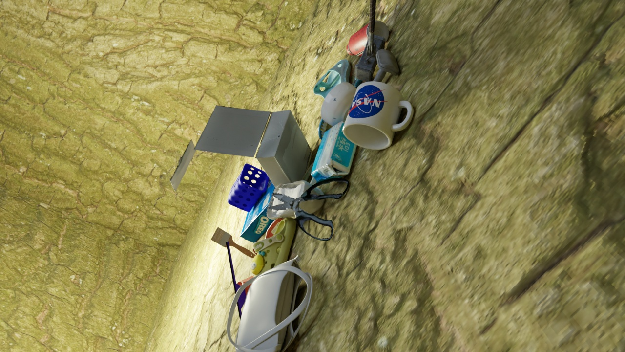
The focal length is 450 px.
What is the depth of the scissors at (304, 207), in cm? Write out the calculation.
Opposite edges: (272, 194), (345, 194)
Physical size across the line of sight: about 15.2 cm
Apparent size = 345 - 272 = 73 px
Distance from the camera = focal length * physical size / apparent size = 450 * 15.2 / 73 = 93.7 cm
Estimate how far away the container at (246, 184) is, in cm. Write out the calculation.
Opposite edges: (260, 169), (238, 208)
Physical size across the line of sight: about 13.5 cm
Apparent size = sqrt((260 - 238)^2 + (208 - 169)^2) = 45 px
Distance from the camera = focal length * physical size / apparent size = 450 * 13.5 / 45 = 135.0 cm
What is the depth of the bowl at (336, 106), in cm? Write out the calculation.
Opposite edges: (348, 82), (329, 125)
Physical size across the line of sight: about 10.7 cm
Apparent size = sqrt((348 - 329)^2 + (125 - 82)^2) = 47 px
Distance from the camera = focal length * physical size / apparent size = 450 * 10.7 / 47 = 102.4 cm
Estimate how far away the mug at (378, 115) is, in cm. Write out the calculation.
Opposite edges: (389, 85), (366, 148)
Physical size across the line of sight: about 12.2 cm
Apparent size = sqrt((389 - 366)^2 + (148 - 85)^2) = 67 px
Distance from the camera = focal length * physical size / apparent size = 450 * 12.2 / 67 = 81.9 cm
